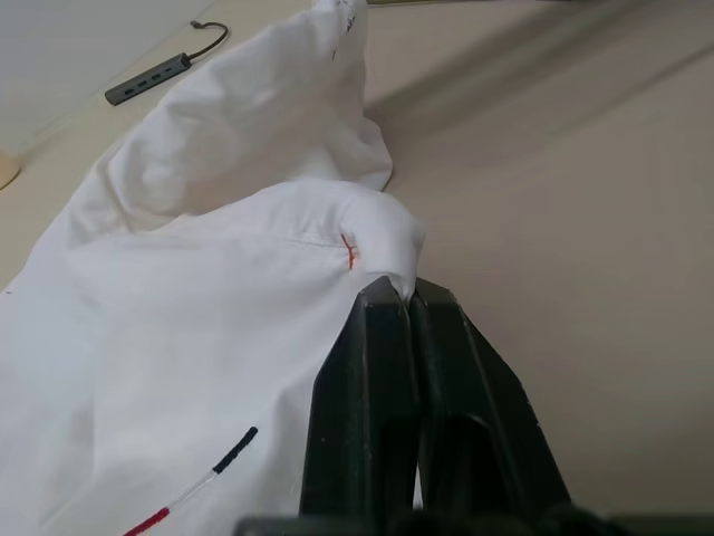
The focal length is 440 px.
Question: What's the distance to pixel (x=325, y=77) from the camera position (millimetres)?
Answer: 203 millimetres

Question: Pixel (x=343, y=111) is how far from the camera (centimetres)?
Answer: 22.1 centimetres

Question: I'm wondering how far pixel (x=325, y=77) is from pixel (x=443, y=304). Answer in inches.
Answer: 6.4 inches

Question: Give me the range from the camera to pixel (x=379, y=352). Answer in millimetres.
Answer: 66 millimetres

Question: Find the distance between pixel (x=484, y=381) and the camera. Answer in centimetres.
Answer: 6.4 centimetres

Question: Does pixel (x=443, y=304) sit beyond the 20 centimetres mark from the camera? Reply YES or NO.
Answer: NO

